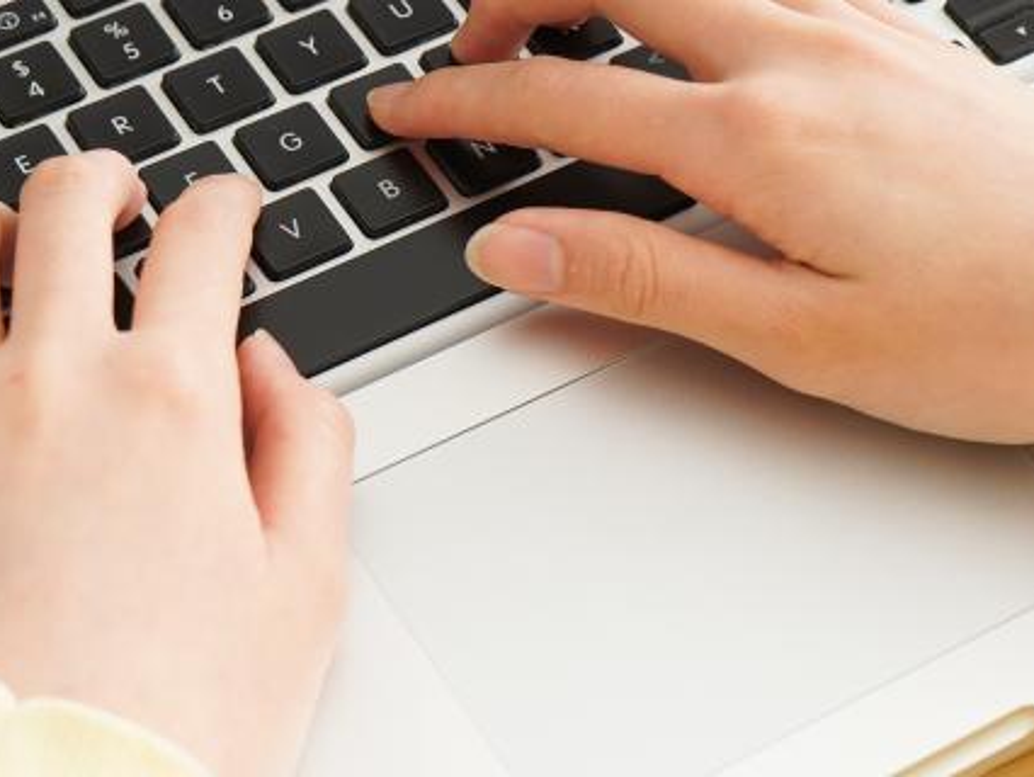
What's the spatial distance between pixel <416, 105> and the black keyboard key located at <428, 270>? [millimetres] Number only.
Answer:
31
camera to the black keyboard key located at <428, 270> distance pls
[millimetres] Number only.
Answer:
525
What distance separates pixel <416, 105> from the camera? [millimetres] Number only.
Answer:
531
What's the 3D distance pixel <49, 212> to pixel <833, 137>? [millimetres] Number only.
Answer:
134
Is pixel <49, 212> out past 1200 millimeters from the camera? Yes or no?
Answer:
No.
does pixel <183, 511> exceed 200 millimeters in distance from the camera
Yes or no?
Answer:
Yes.
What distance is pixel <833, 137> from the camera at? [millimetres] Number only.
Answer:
508
